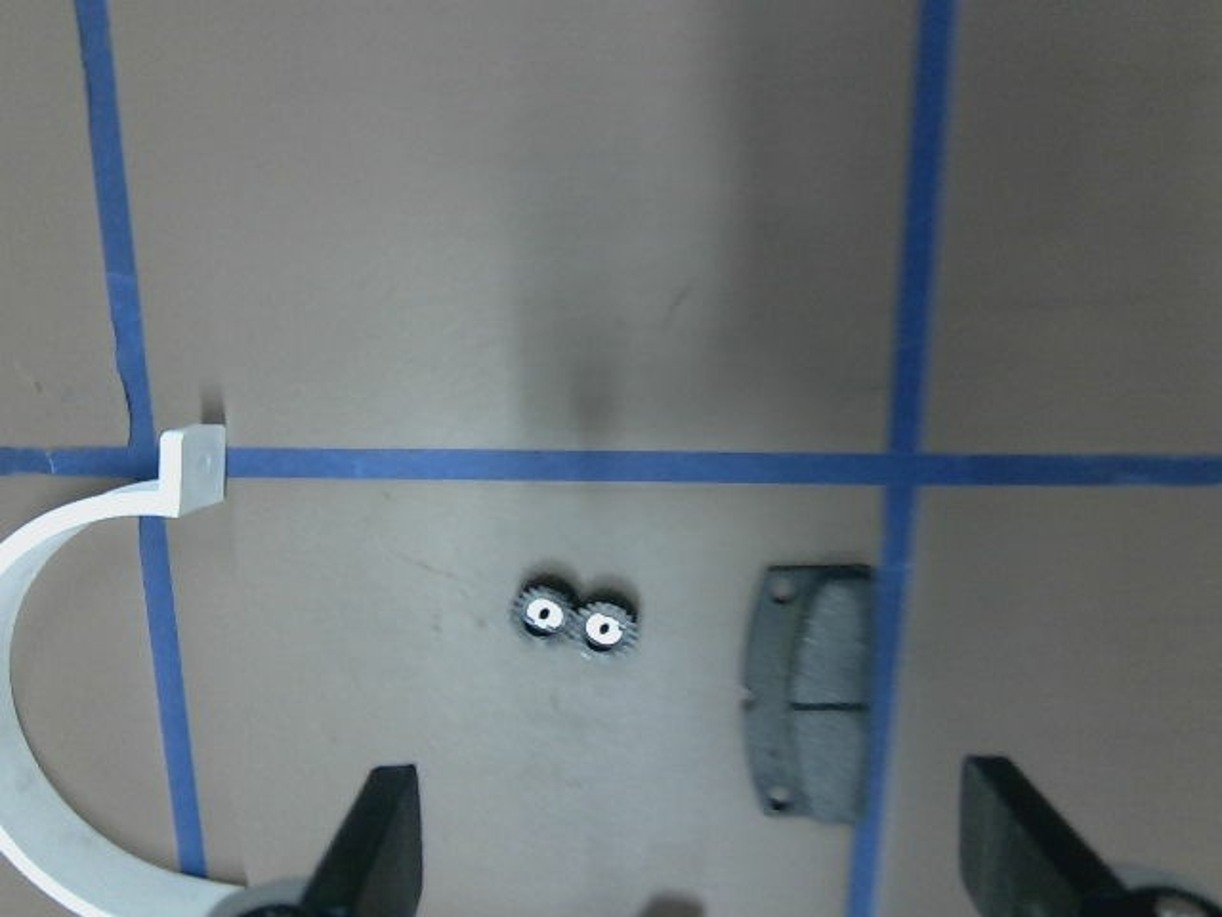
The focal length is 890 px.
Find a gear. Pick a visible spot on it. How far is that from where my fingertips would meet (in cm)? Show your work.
Where the fingertips would meet: pixel (684, 779), depth ≈ 16.0 cm
Gear: pixel (604, 621), depth ≈ 28.8 cm
Forward = object depth − fingertip depth = 28.8 − 16.0 = 12.8 cm
Right of the fingertips ≈ -1.6 cm
Down from the fingertips ≈ -0.6 cm
Total distance = √(forward² + right² + down²) = √(12.8² + (-1.6)² + (-0.6)²) = 12.9 cm
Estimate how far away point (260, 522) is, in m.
0.29
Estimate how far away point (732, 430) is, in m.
0.27
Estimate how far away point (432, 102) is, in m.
0.26
